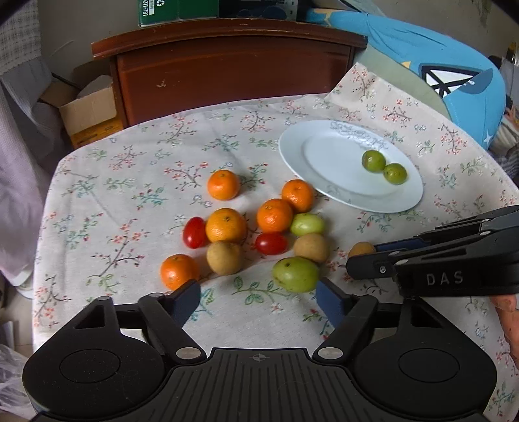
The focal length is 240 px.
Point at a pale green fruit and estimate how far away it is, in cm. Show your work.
Position in the image: (307, 223)
Edges: (291, 226), (324, 222)
Apparent span = sqrt((324 - 291)^2 + (226 - 222)^2) = 33 px
Physical span: about 3.1 cm
Depth = focal length * physical span / apparent span = 240 * 3.1 / 33 = 22.5 cm
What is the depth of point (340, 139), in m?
0.342
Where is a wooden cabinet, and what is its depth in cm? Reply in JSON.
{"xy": [234, 65], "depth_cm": 33.0}
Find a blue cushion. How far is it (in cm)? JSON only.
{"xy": [437, 71], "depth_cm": 25.7}
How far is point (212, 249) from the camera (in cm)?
17.9
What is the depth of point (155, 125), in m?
0.337
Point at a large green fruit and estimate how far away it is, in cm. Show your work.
Position in the image: (296, 273)
Edges: (290, 291), (300, 256)
Apparent span = sqrt((300 - 290)^2 + (291 - 256)^2) = 36 px
Physical span: about 2.7 cm
Depth = focal length * physical span / apparent span = 240 * 2.7 / 36 = 18.0 cm
